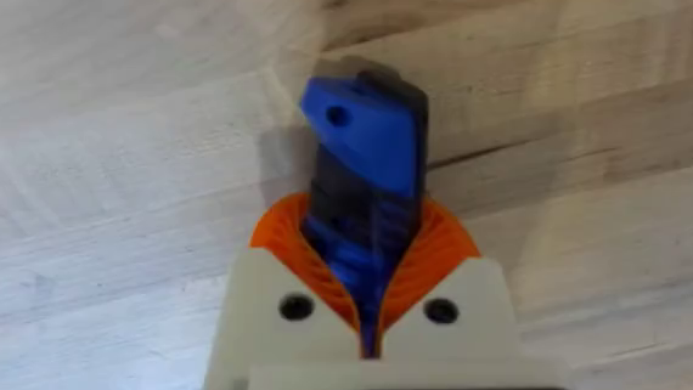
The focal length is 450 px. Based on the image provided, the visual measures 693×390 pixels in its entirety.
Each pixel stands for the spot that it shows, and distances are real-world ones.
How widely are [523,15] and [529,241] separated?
0.381 ft

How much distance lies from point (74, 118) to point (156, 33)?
5.1cm

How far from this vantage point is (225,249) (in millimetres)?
222

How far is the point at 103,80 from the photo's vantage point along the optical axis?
177mm

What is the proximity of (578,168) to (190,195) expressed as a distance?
7.29 inches

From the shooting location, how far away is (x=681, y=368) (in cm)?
30.3

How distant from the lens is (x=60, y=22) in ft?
0.542

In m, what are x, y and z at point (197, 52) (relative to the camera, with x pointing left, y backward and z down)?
(0.058, -0.174, -0.055)

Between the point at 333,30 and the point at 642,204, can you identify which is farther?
the point at 642,204

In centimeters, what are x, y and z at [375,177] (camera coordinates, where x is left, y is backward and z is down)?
(-1.1, -17.6, -0.7)

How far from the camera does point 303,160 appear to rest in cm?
20.1

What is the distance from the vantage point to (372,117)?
0.172 m

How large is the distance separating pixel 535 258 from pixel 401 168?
4.52 inches

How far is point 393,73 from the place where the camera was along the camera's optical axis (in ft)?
0.605

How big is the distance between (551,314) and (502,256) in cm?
6.0

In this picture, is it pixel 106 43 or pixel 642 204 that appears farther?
pixel 642 204

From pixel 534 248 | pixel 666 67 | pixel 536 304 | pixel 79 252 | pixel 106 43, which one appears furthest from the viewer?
pixel 536 304

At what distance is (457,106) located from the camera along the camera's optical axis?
0.194 m

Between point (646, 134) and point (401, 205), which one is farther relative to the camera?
point (646, 134)

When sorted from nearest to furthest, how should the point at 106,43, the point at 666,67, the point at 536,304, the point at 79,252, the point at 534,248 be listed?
1. the point at 106,43
2. the point at 666,67
3. the point at 79,252
4. the point at 534,248
5. the point at 536,304

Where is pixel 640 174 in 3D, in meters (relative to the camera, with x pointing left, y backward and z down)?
(-0.147, -0.220, -0.010)

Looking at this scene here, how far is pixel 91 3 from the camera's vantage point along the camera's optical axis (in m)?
0.163
